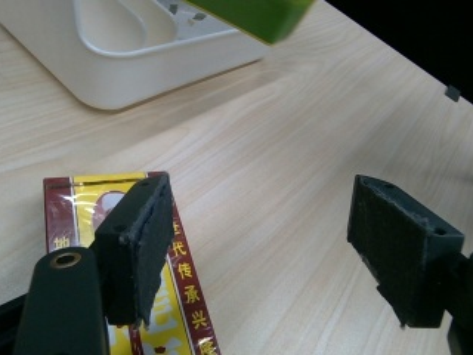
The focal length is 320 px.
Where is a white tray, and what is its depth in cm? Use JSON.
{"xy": [135, 70], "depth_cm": 19.4}
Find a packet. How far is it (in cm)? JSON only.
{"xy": [90, 215], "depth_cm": 14.6}
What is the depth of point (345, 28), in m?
0.49
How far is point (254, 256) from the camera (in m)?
0.19
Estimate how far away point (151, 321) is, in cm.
12.7
